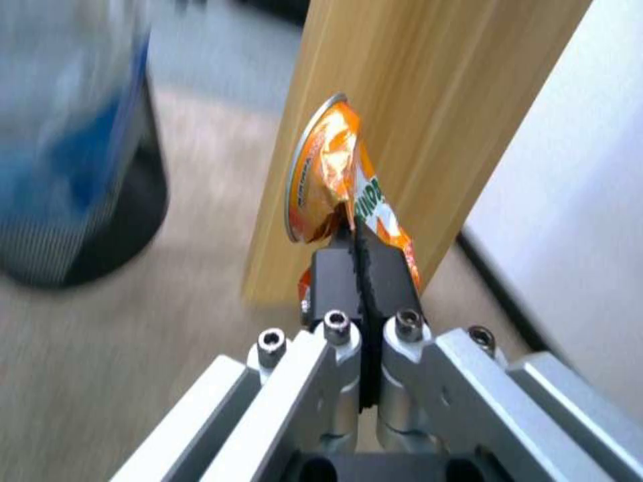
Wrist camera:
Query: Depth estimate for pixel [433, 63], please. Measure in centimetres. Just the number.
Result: 40.5
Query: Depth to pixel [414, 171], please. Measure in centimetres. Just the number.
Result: 49.0
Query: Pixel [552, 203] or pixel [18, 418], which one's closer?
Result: pixel [18, 418]
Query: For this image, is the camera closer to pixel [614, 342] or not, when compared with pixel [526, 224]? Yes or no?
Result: Yes.
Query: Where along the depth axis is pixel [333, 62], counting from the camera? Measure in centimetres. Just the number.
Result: 36.2
